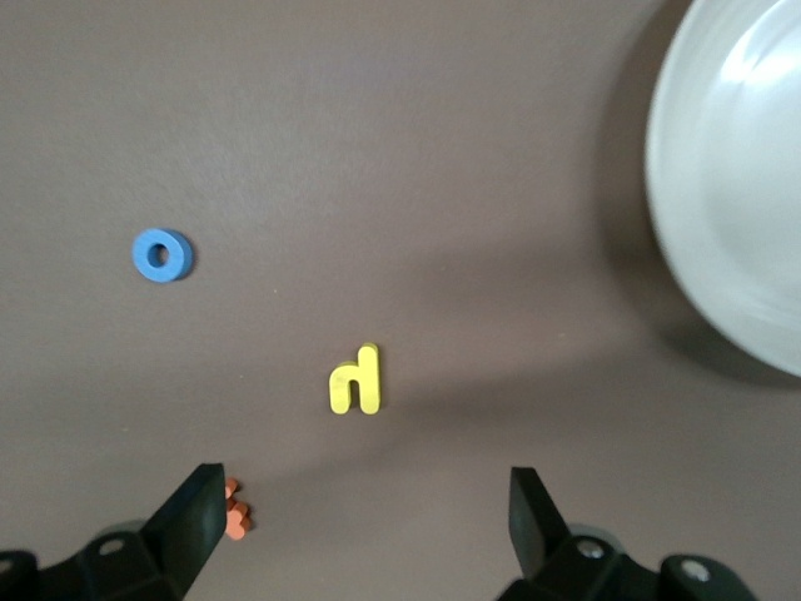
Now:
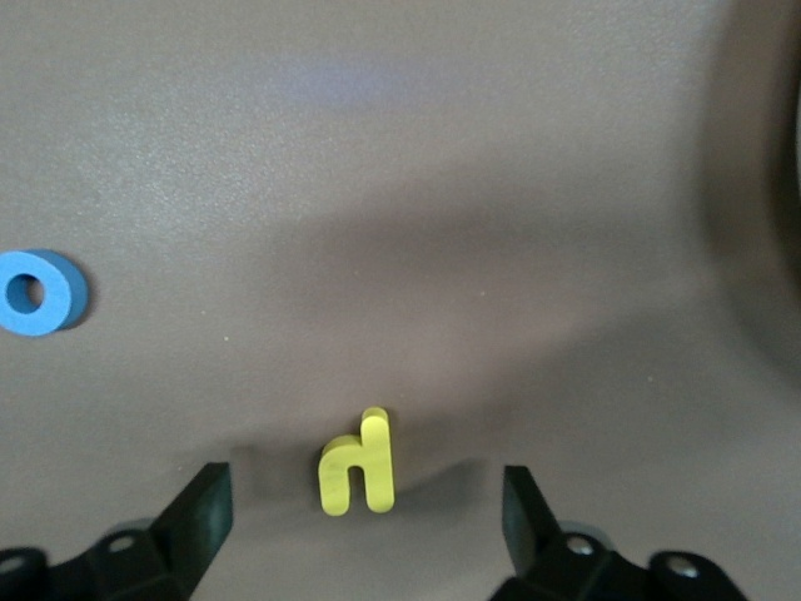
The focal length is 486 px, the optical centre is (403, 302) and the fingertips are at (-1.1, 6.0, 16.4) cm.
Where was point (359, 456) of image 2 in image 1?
[356, 373]
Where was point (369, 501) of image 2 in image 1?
[362, 405]
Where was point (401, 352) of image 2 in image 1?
[387, 306]
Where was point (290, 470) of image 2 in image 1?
[311, 380]
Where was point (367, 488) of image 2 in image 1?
[361, 396]
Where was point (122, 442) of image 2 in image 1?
[206, 355]
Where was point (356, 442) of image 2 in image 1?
[354, 364]
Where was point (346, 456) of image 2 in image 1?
[348, 373]
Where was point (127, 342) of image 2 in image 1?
[214, 290]
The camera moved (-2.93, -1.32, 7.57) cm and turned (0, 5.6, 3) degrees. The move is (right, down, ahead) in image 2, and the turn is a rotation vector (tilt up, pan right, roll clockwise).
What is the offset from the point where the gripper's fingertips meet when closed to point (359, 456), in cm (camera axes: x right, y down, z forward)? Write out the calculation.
Same point in image 1: (356, 373)
Lens distortion: small
Corrected for the turn = (356, 373) rotated by (0, -5.6, -3) degrees = (311, 378)
Parallax in y = 378 - 456 = -78 px
Pixels from centre = 378 - 302 = 76 px
Depth = (focal length * move down - pixels from centre * move ahead) / parallax = (486 * (-1.32) - 76 * 7.57) / (-78) = (-641.52 - 575.32) / (-78) = -1216.84 / (-78) = 15.6 cm
Right of the camera = (x - centre x) * depth / focal length = (359 - 403) * 15.6 / 486 = -1.4 cm
Down from the camera = (y - centre y) * depth / focal length = (456 - 302) * 15.6 / 486 = 4.9 cm
From the fingertips = (right, down, depth) - fingertips = (-1.4, 4.9, 15.6) - (-1.1, 6.0, 16.4) = (-0.3, -1.1, -0.8) cm
Between the fingers? maybe
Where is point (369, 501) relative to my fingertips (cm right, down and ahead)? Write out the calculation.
Same point in image 1: (362, 405)
Lens distortion: small
Corrected for the turn = (362, 405) rotated by (0, -5.6, -3) degrees = (319, 410)
Parallax in y = 410 - 501 = -91 px
Pixels from centre = 410 - 302 = 108 px
Depth = (focal length * move down - pixels from centre * move ahead) / parallax = (486 * (-1.32) - 108 * 7.57) / (-91) = (-641.52 - 817.56) / (-91) = -1459.08 / (-91) = 16.0 cm
Right of the camera = (x - centre x) * depth / focal length = (369 - 403) * 16.0 / 486 = -1.1 cm
Down from the camera = (y - centre y) * depth / focal length = (501 - 302) * 16.0 / 486 = 6.6 cm
From the fingertips = (right, down, depth) - fingertips = (-1.1, 6.6, 16.0) - (-1.1, 6.0, 16.4) = (0.0, 0.6, -0.4) cm
Between the fingers? yes
